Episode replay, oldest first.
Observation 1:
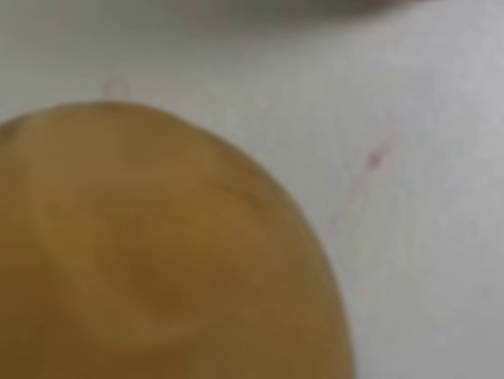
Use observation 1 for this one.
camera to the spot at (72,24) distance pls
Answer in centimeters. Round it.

14

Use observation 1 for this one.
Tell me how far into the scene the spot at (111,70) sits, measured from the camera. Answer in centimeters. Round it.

14

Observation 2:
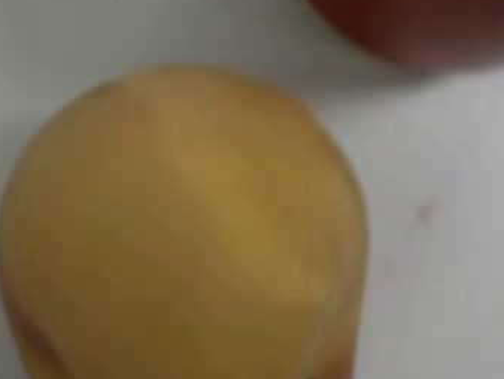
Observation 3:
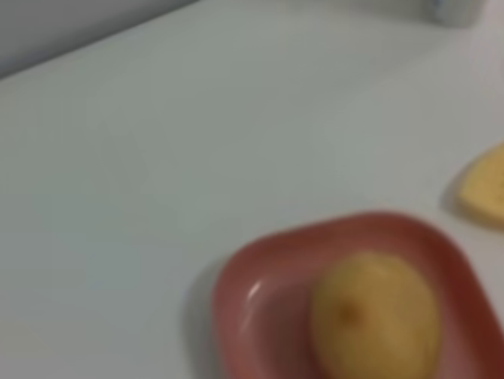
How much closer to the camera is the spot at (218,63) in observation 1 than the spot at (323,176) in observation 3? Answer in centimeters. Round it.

39

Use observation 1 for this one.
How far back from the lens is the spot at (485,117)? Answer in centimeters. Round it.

15

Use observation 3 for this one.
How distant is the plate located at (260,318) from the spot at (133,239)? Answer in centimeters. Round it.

9

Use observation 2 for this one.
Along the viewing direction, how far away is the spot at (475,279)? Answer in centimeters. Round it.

16

